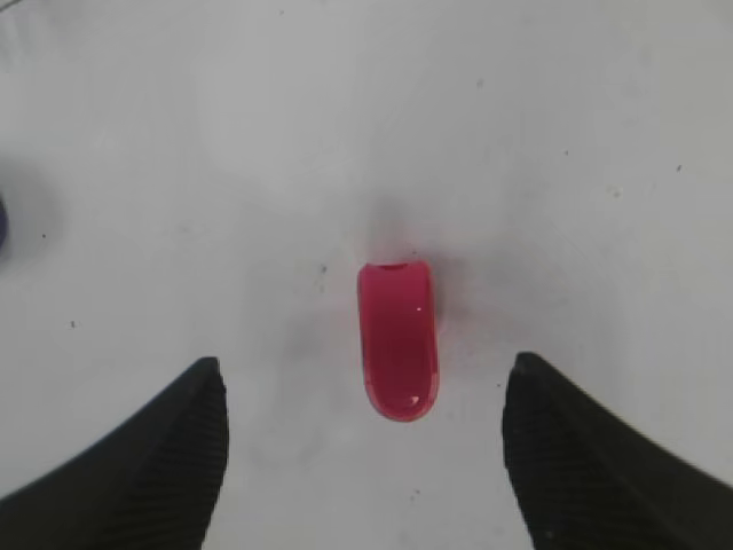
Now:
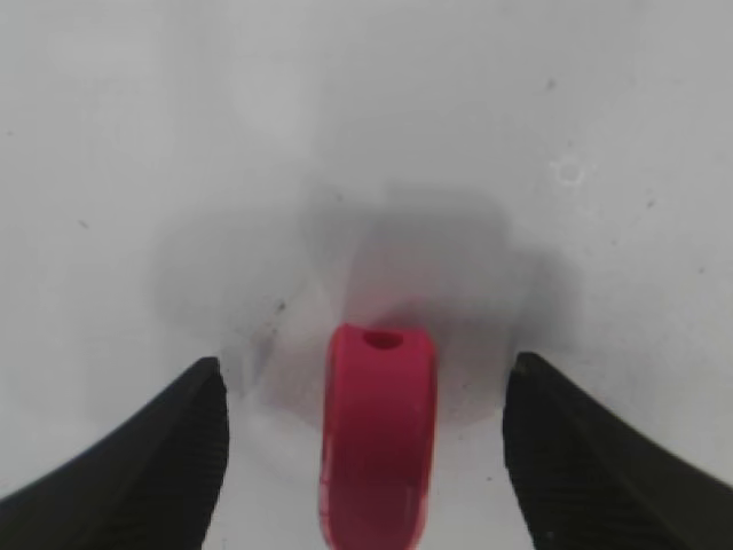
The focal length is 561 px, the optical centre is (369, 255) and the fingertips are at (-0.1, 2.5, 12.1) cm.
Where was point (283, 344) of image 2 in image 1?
[328, 294]
